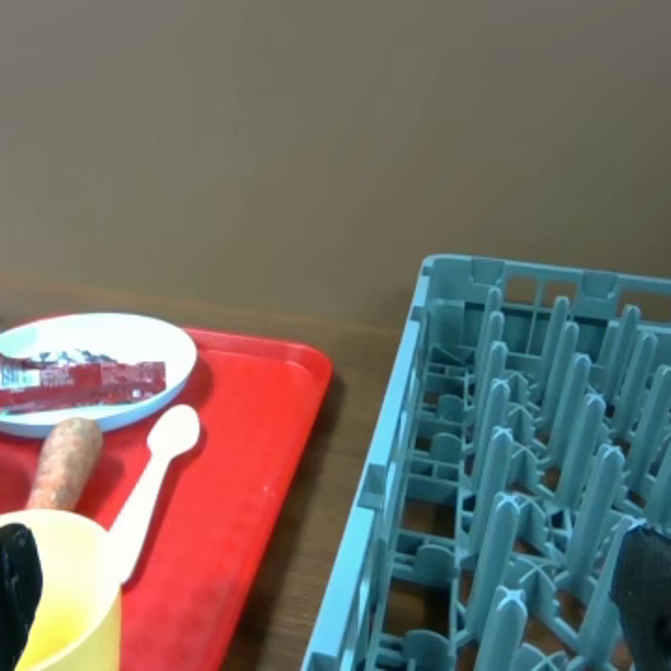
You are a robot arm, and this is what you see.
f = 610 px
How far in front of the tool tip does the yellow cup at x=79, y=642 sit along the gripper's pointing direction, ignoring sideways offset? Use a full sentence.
Projected onto the approach axis, the distance from the fingertips to the yellow cup at x=79, y=642 comes to 6.3 cm.

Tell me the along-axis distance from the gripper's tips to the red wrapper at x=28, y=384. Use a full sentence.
Depth-wise, along the approach, the red wrapper at x=28, y=384 lies in front of the fingers by 30.9 cm.

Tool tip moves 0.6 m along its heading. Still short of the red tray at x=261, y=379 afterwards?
no

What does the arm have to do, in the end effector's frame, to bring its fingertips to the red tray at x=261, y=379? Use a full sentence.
It's 5.9 cm left, 18.0 cm down and 38.4 cm forward in the gripper's frame.

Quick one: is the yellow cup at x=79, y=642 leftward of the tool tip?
yes

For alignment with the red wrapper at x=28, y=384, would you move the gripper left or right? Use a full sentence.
Relative to the end effector, the red wrapper at x=28, y=384 falls on the left.

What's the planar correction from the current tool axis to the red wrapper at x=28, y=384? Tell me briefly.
Move the gripper 21.9 cm left and 14.4 cm down.

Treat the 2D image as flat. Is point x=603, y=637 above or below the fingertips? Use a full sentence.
Point x=603, y=637 appears below the fingertips in the 2D image.

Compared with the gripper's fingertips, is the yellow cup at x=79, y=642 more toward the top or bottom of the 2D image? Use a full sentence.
The yellow cup at x=79, y=642 is nearer the bottom of the 2D image than the gripper's fingertips.

